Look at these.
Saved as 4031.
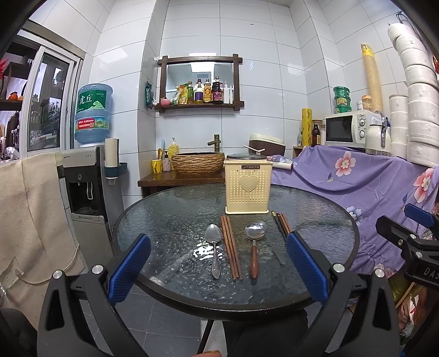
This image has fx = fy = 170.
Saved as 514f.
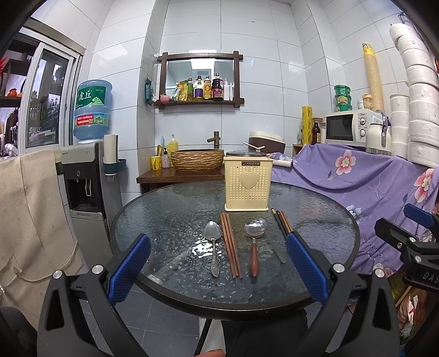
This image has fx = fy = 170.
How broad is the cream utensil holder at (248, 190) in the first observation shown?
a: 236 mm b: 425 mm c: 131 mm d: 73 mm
c
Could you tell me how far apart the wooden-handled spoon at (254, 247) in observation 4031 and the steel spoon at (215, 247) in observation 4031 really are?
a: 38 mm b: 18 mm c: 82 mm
c
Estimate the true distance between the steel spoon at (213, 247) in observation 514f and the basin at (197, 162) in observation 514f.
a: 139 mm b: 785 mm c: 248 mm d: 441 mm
b
